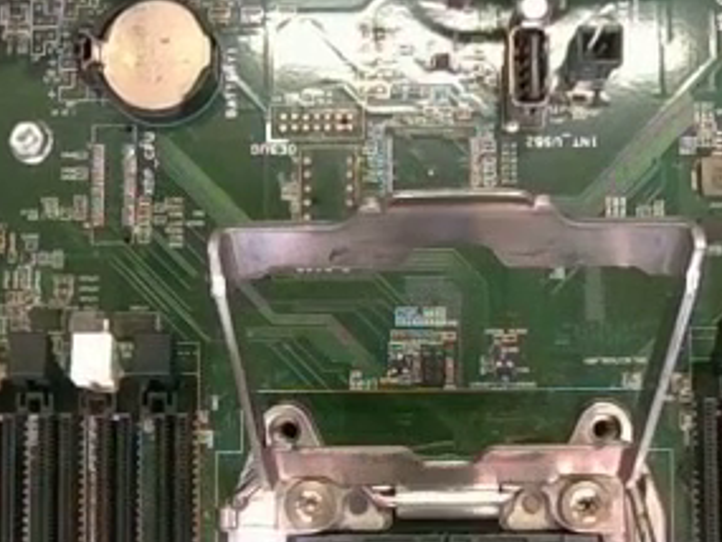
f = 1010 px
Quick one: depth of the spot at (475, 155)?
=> Around 7.1 in.
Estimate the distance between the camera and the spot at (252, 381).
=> The spot at (252, 381) sits about 6.7 in away.
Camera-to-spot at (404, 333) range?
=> Close to 7.0 in.
